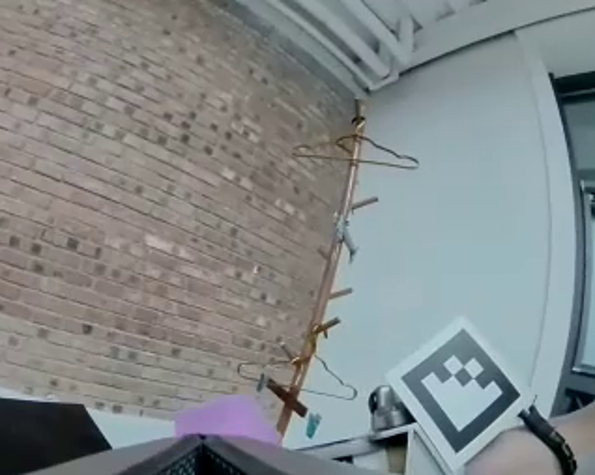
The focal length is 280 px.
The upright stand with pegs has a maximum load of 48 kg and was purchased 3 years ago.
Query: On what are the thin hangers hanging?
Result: The hangers are hanging on an upright stand with short pegs.
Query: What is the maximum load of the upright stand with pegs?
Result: 48 kg
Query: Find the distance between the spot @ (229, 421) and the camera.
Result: 181 millimetres
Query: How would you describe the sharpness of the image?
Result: Somewhat soft and slightly blurry
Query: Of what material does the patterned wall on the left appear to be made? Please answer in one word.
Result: Brick
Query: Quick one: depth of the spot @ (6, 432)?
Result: 277 millimetres
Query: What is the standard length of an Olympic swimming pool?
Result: An Olympic swimming pool is 50 metres long.
